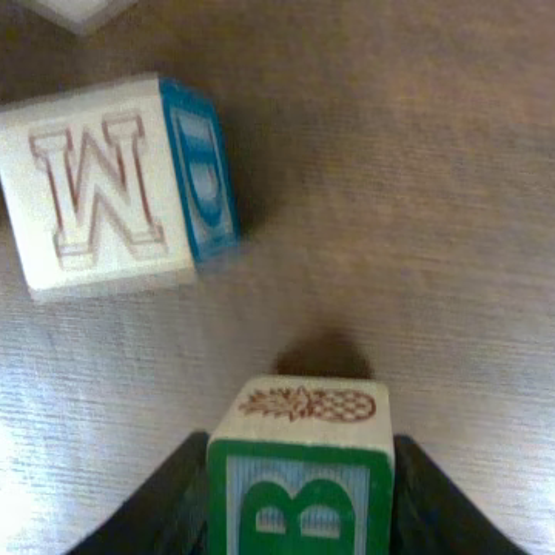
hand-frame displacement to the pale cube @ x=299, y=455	0.1 centimetres to the right; 1.5 centimetres up; 1.5 centimetres back.
